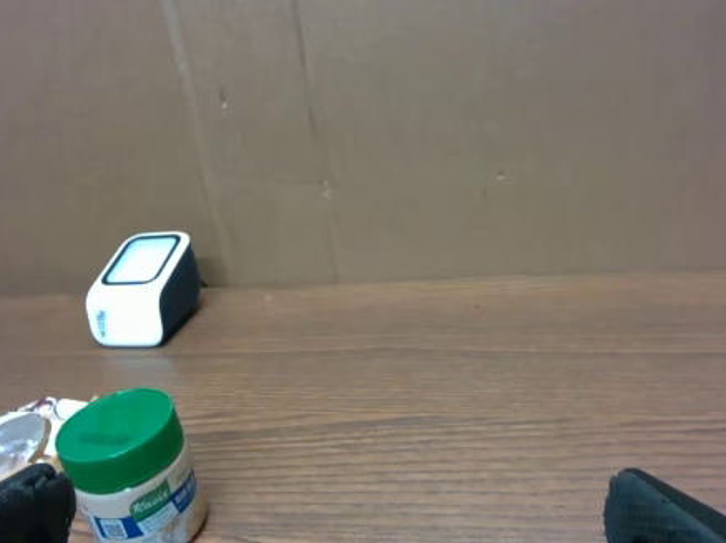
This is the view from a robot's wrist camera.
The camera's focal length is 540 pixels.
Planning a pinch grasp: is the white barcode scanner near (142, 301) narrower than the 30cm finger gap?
Yes
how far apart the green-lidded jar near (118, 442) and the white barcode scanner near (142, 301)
29.0cm
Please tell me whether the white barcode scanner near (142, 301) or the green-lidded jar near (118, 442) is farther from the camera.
The white barcode scanner
